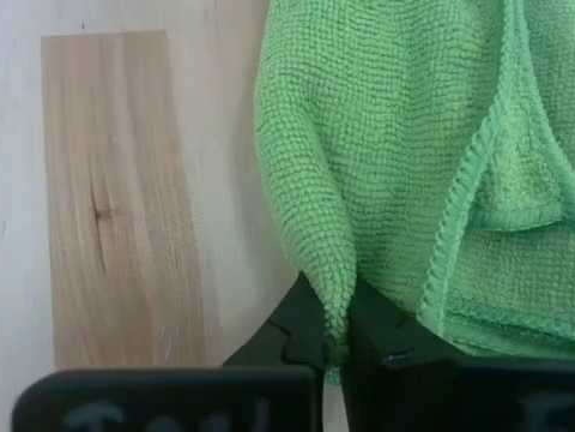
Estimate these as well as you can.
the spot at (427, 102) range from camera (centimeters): 11.9
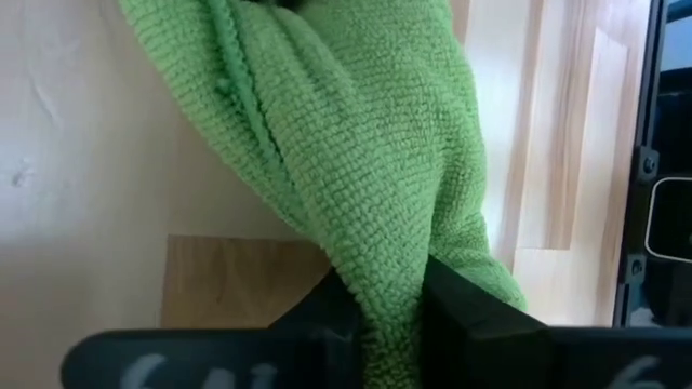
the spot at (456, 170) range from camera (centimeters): 10.2
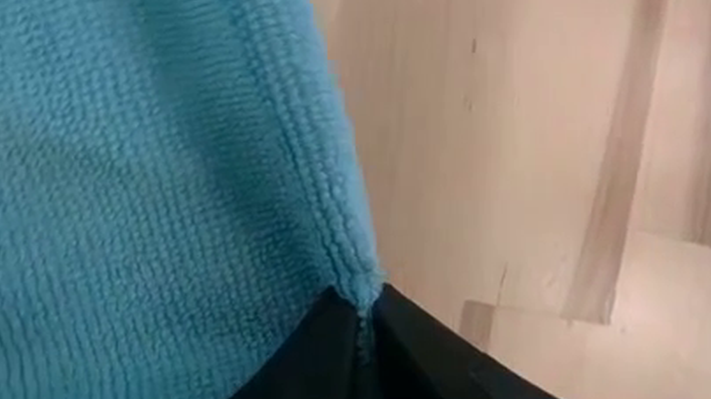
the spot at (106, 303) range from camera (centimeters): 10.4
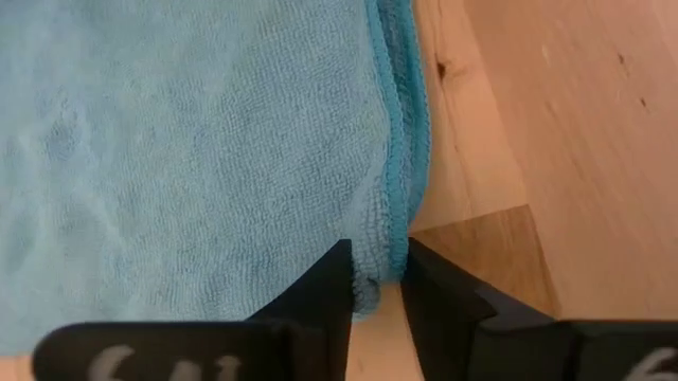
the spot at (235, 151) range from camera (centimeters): 13.7
